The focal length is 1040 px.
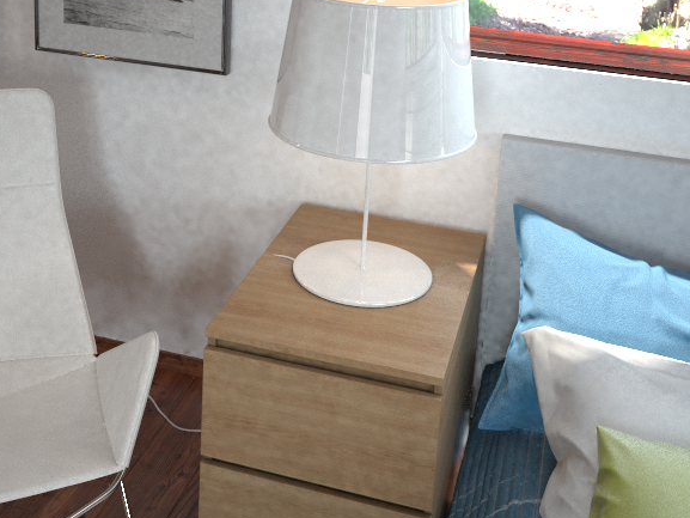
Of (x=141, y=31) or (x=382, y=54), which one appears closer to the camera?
(x=382, y=54)

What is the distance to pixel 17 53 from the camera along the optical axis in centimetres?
254

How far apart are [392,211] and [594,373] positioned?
2.20ft

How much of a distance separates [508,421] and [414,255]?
37cm

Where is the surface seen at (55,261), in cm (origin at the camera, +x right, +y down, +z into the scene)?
(-61, 1, 225)

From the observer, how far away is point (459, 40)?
6.16 feet

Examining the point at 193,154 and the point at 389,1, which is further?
the point at 193,154

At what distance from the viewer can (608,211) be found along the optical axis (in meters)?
2.29

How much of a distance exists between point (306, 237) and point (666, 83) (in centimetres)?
82

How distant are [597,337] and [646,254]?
0.33 metres

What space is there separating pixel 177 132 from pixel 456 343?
0.90m

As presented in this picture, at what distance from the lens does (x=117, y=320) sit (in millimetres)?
2771

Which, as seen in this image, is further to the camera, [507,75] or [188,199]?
[188,199]

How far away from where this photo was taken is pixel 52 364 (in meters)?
2.21

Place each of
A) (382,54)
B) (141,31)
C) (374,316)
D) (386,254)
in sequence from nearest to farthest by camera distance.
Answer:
(382,54) → (374,316) → (386,254) → (141,31)

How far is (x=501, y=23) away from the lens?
2351mm

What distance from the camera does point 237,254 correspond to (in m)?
2.60

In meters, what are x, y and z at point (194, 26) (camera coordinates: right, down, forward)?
(-0.35, -0.52, 2.36)

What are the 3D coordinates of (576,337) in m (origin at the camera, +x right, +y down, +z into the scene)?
(0.42, 0.13, 2.01)

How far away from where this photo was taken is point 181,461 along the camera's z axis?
2.47 meters

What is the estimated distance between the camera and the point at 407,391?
1.89 metres

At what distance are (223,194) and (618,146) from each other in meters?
0.92

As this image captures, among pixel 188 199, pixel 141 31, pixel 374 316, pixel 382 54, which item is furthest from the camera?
pixel 188 199
